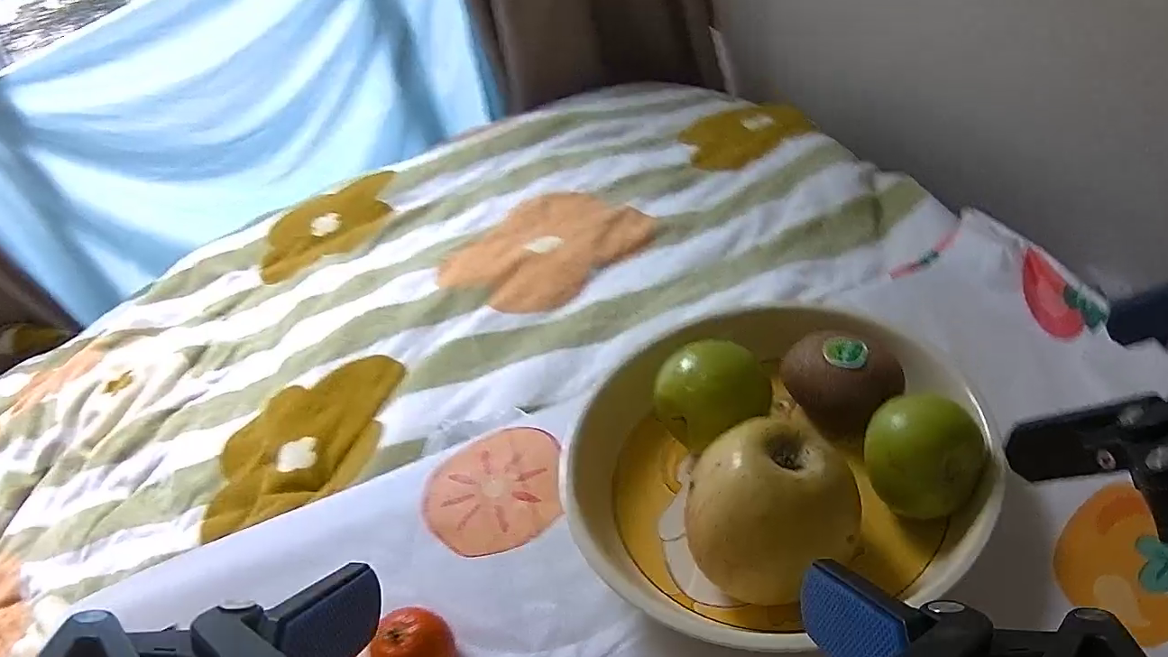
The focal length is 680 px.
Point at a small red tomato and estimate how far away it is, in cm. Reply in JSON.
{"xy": [413, 648], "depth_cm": 26.6}
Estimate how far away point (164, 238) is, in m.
1.35
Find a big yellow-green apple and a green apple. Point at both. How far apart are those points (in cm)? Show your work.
Big yellow-green apple: at (774, 501), depth: about 23.4 cm
Green apple: at (709, 387), depth: about 30.3 cm
Difference in the image plane: about 4.5 cm
Depth difference = 30.3 - 23.4 = 6.9 cm
Total distance = sqrt(difference in the image plane^2 + depth difference^2) = sqrt(4.5^2 + 6.9^2) = 8.2 cm
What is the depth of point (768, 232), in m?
0.79
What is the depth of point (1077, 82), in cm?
59.8
